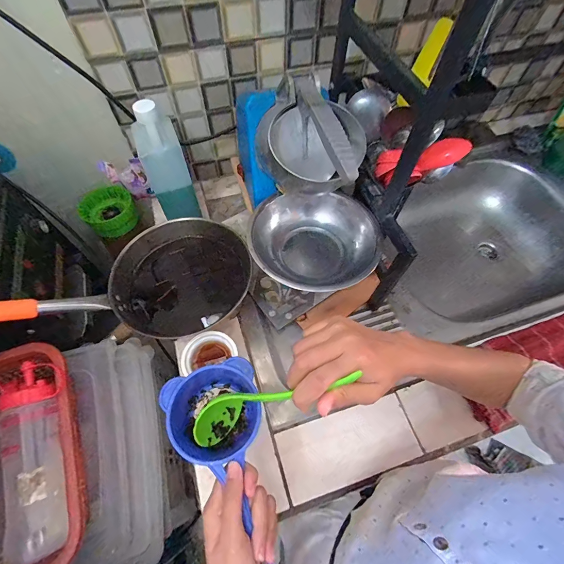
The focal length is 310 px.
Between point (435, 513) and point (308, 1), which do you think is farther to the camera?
point (308, 1)

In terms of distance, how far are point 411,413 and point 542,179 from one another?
2.091 feet

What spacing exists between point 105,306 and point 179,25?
0.409 m

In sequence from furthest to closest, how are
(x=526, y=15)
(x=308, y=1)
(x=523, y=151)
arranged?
(x=523, y=151) > (x=526, y=15) > (x=308, y=1)

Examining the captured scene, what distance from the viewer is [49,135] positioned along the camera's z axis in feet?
1.670

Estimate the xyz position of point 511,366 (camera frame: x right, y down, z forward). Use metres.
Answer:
(0.255, 0.094, 0.340)

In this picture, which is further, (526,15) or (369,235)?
(526,15)

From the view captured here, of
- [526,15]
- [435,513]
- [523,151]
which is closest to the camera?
[435,513]

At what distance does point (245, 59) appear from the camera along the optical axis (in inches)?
19.52

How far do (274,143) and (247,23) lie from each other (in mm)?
210

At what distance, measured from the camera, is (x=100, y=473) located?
1.351ft

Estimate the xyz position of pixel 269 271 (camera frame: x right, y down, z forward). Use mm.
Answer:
(-16, -13, 397)

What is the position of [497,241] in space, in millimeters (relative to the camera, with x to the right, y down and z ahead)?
(569, -108, 806)

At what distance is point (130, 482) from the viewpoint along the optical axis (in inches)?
16.29

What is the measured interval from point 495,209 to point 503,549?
2.611 feet

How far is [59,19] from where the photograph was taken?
392 millimetres

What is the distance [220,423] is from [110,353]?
0.265 meters

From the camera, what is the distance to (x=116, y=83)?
1.546ft

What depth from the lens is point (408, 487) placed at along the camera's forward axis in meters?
0.338

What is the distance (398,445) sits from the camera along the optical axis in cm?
42.4

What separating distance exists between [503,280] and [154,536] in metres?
0.907

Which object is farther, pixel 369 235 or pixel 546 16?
pixel 546 16

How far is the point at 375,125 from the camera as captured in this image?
42.9 cm
